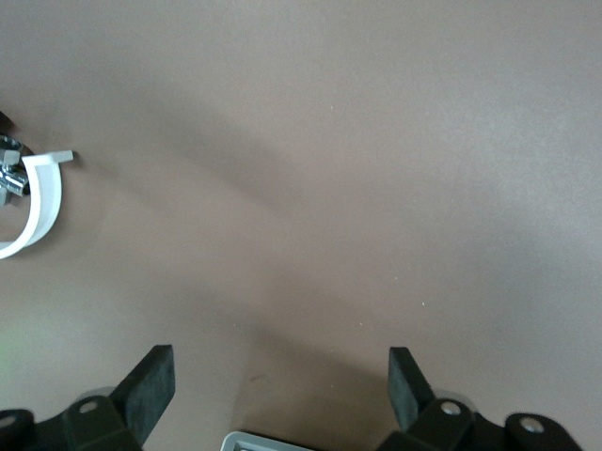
The point at (261, 256) is less than 20 inches from camera, true?
Yes.
Say the depth of the point at (441, 170). In inches, please.
10.9 inches.
Give the depth of the point at (524, 225) relative to the camera. In inches, please.
11.3 inches.
Taking 5 inches as the threshold, is the point at (29, 115) beyond it from the camera?
Yes.
Compute the depth of the point at (551, 85) in camera coordinates. In inches, please.
9.8 inches.
Report the point-to-point distance between the point at (29, 115) and the point at (261, 256). In inches, please.
8.6 inches.
What's the distance from my viewpoint to the point at (52, 315), in inches?
14.4 inches.
